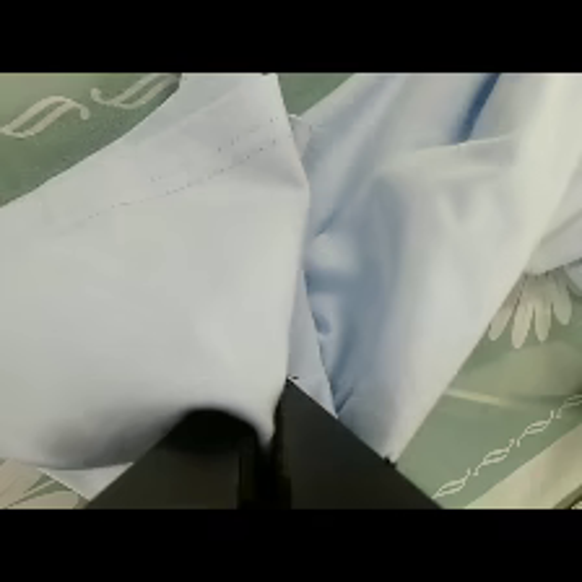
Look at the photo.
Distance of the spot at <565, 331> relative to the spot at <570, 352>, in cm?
About 1.6 centimeters.
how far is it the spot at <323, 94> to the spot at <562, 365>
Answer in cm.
About 23.0 centimeters.
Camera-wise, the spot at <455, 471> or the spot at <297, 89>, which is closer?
The spot at <297, 89>.
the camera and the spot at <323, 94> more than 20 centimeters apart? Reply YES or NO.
YES.
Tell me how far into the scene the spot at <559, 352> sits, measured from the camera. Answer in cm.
About 36.2 centimeters.
